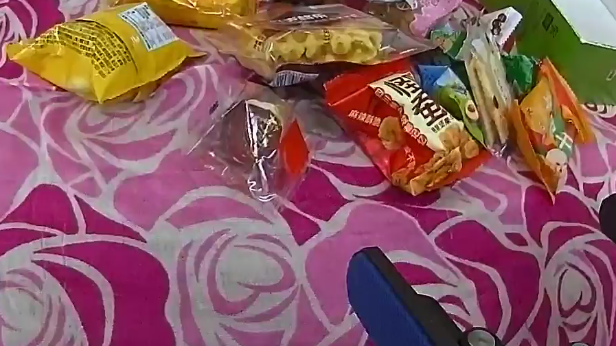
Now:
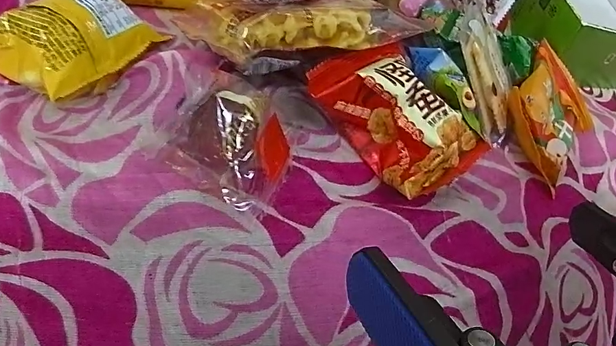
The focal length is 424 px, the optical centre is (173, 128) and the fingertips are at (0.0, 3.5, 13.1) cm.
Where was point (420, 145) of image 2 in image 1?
[424, 149]
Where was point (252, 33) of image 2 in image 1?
[277, 48]
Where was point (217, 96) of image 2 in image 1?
[245, 103]
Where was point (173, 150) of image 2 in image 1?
[205, 150]
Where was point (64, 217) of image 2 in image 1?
[106, 207]
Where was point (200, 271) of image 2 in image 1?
[227, 255]
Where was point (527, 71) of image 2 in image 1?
[528, 87]
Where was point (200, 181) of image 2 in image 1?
[229, 178]
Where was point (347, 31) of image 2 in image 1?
[361, 48]
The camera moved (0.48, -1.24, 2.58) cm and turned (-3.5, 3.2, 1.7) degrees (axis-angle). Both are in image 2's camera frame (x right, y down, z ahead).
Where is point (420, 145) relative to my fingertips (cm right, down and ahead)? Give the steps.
In image 1: (424, 149)
Lens distortion: significant, but it mostly cancels in the depth
Corrected for the turn = (424, 149) rotated by (3.5, -3.2, -1.7) degrees = (393, 116)
Parallax in y = 116 - 145 = -29 px
Pixels from centre = 116 - 128 = -12 px
Depth = (focal length * move down - pixels from centre * move ahead) / parallax = (424 * (-1.24) - (-12) * 2.58) / (-29) = (-525.76 - (-30.96)) / (-29) = -494.8 / (-29) = 17.1 cm
Right of the camera ~ 11.4 cm
Down from the camera ~ 0.8 cm
Offset = (right, down, depth) - fingertips = (11.4, 0.8, 17.1) - (0.0, 3.5, 13.1) = (11.4, -2.7, 4.0) cm
Between the fingers? no
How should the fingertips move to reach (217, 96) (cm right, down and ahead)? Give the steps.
In image 1: (245, 103)
Lens distortion: small
Corrected for the turn = (245, 103) rotated by (3.5, -3.2, -1.7) degrees = (220, 75)
Parallax in y = 75 - 96 = -21 px
Pixels from centre = 75 - 128 = -53 px
Depth = (focal length * move down - pixels from centre * move ahead) / parallax = (424 * (-1.24) - (-53) * 2.58) / (-21) = (-525.76 - (-136.74)) / (-21) = -389.02 / (-21) = 18.5 cm
Right of the camera = (x - centre x) * depth / focal length = (217 - 173) * 18.5 / 424 = 1.9 cm
Down from the camera = (y - centre y) * depth / focal length = (96 - 128) * 18.5 / 424 = -1.4 cm
Offset = (right, down, depth) - fingertips = (1.9, -1.4, 18.5) - (0.0, 3.5, 13.1) = (1.9, -4.9, 5.4) cm
Between the fingers? no
